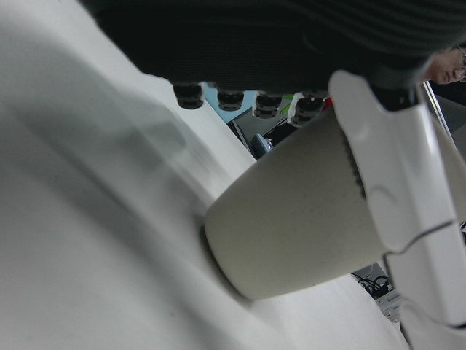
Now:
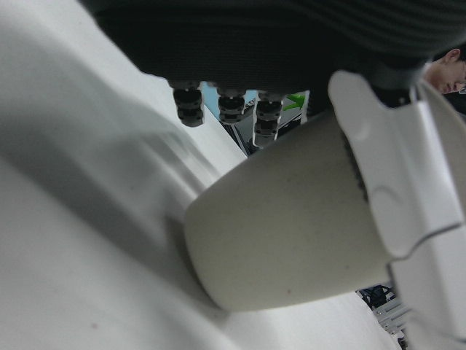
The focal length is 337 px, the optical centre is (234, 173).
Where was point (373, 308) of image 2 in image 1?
[375, 298]
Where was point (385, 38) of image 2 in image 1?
on the gripper
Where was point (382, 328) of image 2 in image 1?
[385, 317]
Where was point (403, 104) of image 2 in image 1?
moved
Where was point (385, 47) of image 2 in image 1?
on the gripper
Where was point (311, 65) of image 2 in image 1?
on the gripper
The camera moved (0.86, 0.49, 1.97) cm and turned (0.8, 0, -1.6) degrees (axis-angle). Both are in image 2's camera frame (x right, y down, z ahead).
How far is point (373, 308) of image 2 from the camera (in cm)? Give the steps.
Same point in image 1: (375, 298)
Lens distortion: small
With the camera's turn undone = (375, 298) rotated by (-0.8, 0, 1.6) degrees = (372, 307)
Parallax in x = 372 − 373 = -1 px, too small to triangulate
Depth ≈ 73.6 cm
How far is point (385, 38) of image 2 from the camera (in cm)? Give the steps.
Same point in image 1: it moves with the camera, so can't triangulate
Depth ≈ 6.4 cm
